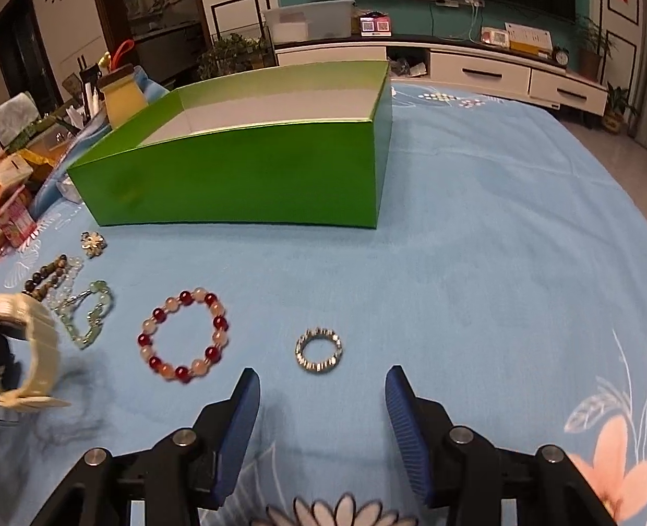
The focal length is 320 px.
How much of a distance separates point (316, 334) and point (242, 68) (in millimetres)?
2056

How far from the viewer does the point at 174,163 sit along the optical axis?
197mm

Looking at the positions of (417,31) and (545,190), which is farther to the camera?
(417,31)

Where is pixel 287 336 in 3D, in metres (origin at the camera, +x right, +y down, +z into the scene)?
(-0.018, 0.036, 0.157)

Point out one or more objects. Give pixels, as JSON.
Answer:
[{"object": "silver ring", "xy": [319, 350]}]

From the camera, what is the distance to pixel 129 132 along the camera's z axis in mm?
291

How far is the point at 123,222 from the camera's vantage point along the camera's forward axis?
0.255 meters

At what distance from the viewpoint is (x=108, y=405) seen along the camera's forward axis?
5.31 inches

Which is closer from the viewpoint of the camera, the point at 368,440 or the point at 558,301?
the point at 368,440

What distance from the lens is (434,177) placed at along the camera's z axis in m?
0.245

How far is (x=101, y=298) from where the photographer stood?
18.6 centimetres

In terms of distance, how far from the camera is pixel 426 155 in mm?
272

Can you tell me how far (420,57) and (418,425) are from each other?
6.413 ft

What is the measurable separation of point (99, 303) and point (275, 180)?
146mm

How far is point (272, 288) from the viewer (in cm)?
18.1

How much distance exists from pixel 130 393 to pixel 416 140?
12.51 inches

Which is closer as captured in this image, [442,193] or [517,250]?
[517,250]

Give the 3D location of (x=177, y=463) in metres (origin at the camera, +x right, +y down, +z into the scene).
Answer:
(-0.036, 0.048, 0.061)
